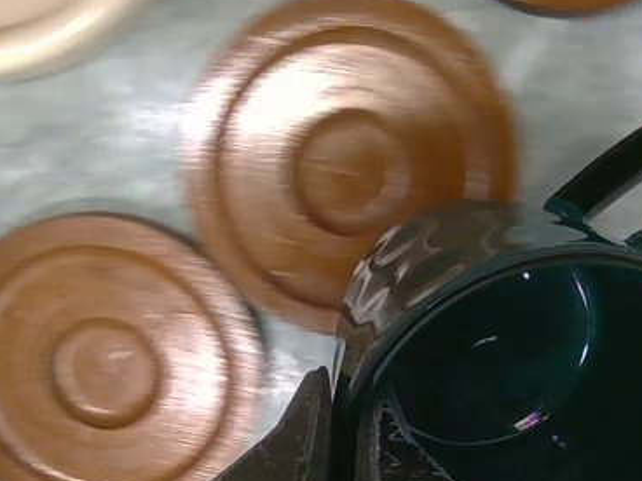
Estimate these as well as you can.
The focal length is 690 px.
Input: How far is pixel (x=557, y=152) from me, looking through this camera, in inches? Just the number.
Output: 9.1
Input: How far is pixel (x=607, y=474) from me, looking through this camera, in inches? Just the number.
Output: 6.2
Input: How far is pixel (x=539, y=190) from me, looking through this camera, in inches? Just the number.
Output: 9.2
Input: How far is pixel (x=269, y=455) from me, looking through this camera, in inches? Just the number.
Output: 3.9
